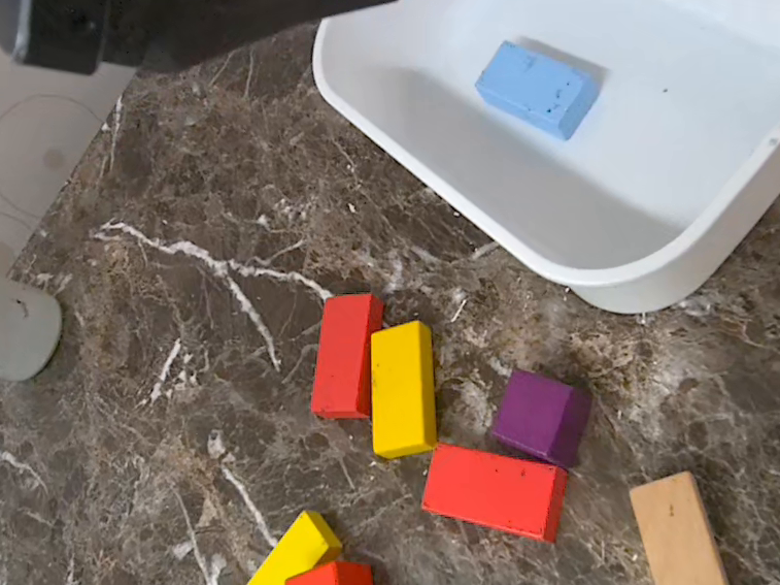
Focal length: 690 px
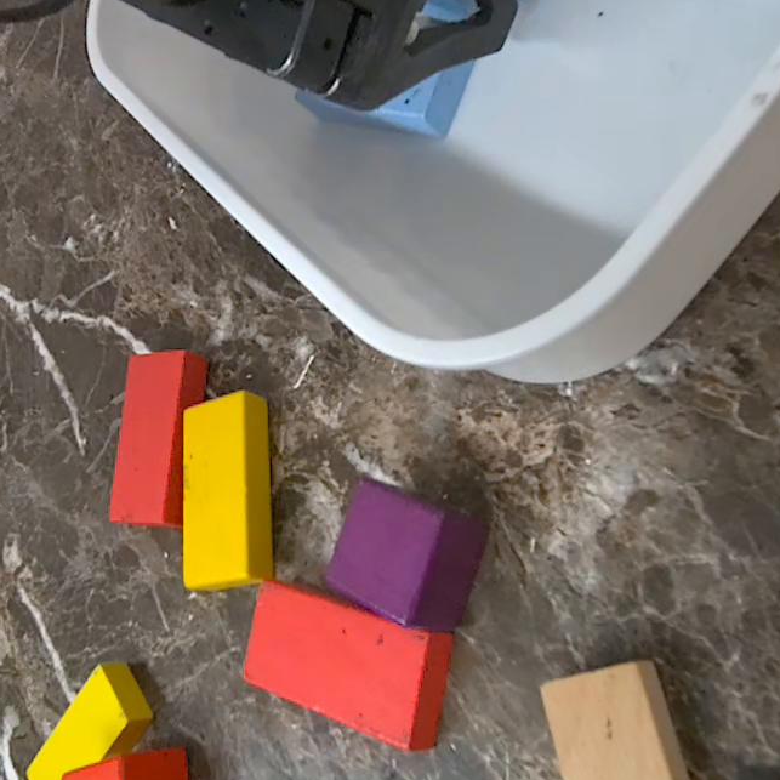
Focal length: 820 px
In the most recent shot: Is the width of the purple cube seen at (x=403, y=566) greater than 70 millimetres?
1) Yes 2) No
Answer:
2) No
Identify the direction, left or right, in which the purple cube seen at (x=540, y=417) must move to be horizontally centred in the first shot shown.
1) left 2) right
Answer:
1) left
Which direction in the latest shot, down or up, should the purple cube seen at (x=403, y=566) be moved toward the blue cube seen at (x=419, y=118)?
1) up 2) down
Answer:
1) up
